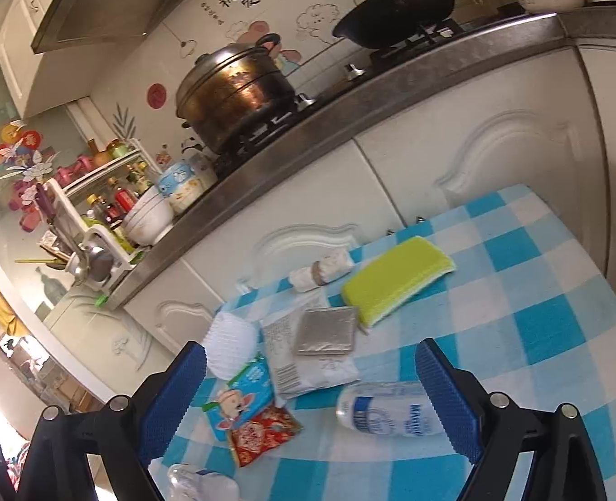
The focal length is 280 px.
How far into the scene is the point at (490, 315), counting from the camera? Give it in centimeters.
roughly 20.9 centimeters
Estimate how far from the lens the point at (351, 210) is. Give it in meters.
roughly 0.425 meters
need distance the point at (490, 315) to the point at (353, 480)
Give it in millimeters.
roughly 185 millimeters
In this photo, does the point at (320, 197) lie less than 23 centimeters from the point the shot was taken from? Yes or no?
no
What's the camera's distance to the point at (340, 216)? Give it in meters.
roughly 0.434 meters
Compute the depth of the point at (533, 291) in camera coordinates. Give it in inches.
roughly 7.6 inches
